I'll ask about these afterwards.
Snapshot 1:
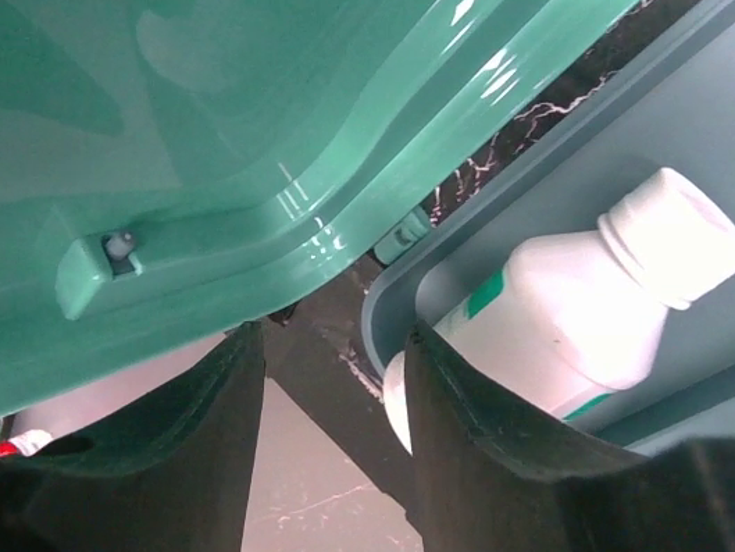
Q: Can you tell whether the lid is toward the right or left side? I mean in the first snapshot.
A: Right.
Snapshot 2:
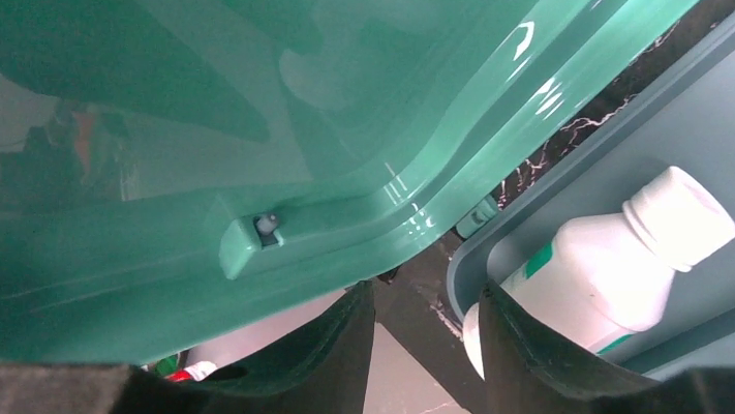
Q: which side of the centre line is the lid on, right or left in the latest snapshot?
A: Right.
